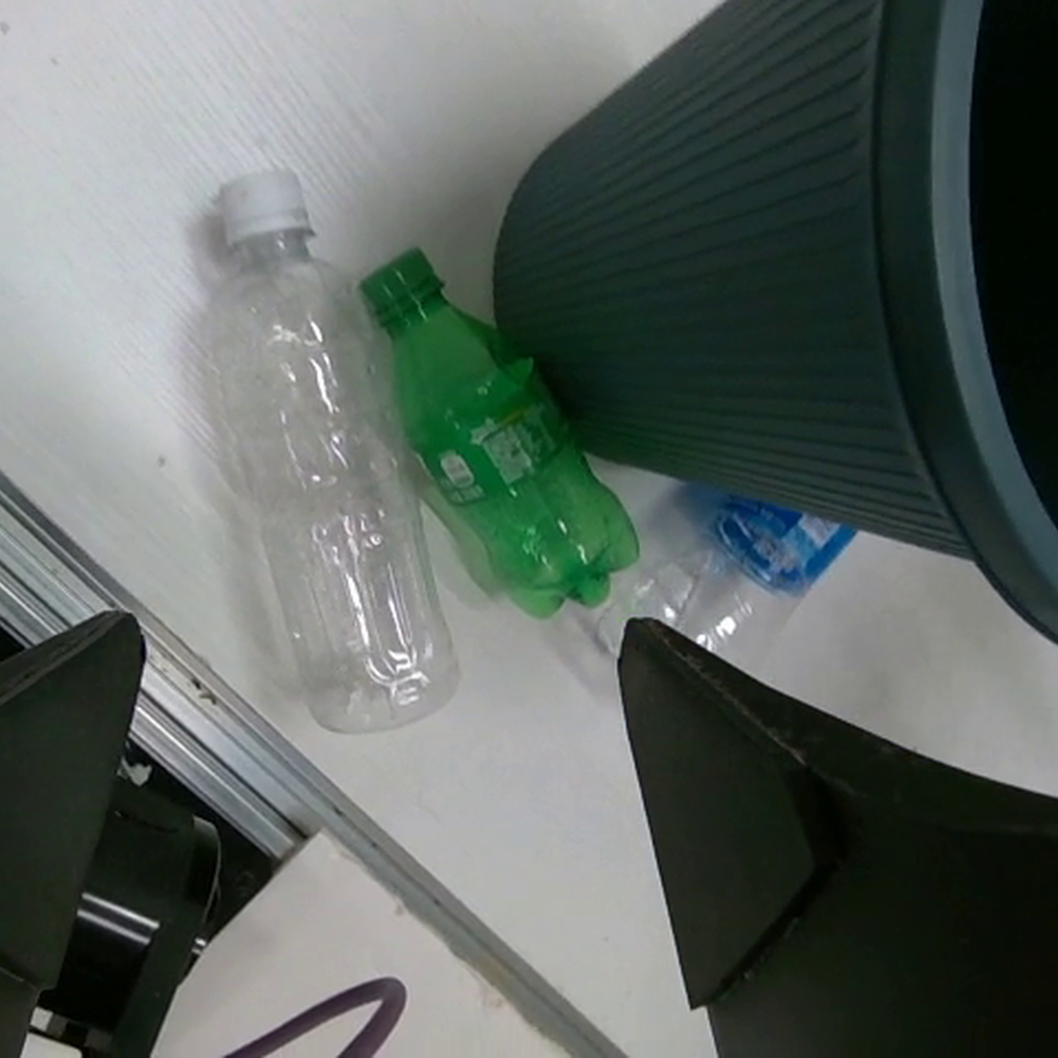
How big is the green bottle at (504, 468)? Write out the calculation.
Physical span ≈ 15.9 cm
Edge pixels: (380, 269), (590, 605)
Apparent span = √((590 - 380)² + (605 - 269)²) = 396 px
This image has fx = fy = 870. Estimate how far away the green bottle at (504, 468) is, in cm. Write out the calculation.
Distance from the camera = focal length · physical span / apparent span = 870 · 15.9 / 396 = 34.9 cm
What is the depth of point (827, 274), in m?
0.176
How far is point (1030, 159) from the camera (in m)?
0.308
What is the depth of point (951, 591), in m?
0.494
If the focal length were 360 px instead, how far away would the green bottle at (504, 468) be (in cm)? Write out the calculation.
Distance from the camera = focal length · physical span / apparent span = 360 · 15.9 / 396 = 14.5 cm
